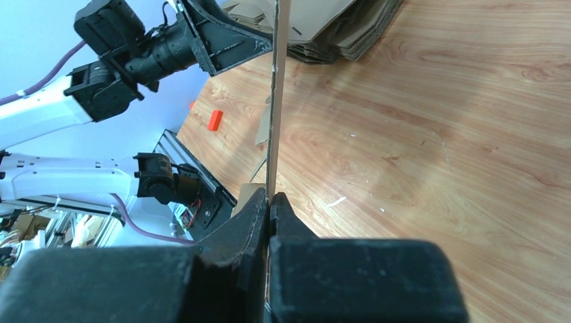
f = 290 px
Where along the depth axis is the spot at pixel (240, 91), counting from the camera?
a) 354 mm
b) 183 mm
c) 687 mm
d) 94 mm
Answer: c) 687 mm
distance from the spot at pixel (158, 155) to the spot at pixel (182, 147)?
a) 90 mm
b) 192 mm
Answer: b) 192 mm
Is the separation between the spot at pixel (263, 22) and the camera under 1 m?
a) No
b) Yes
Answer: b) Yes
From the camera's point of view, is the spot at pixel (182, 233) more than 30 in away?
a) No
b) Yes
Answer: a) No
